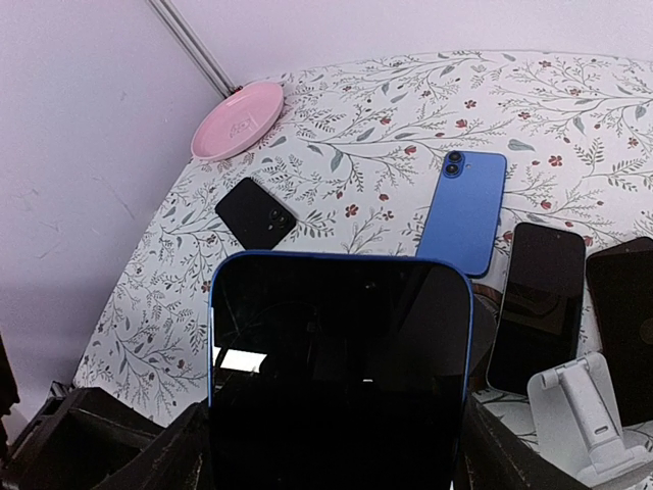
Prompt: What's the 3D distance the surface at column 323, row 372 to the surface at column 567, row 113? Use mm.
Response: 421mm

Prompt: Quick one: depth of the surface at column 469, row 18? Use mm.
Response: 411mm

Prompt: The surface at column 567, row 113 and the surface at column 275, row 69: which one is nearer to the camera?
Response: the surface at column 567, row 113

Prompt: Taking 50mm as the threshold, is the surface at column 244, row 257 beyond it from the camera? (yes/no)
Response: yes

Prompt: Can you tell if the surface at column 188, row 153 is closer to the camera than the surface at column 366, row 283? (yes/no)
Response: no

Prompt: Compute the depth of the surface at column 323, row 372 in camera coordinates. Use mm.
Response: 85mm

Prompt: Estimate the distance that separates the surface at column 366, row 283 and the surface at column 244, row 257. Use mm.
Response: 32mm

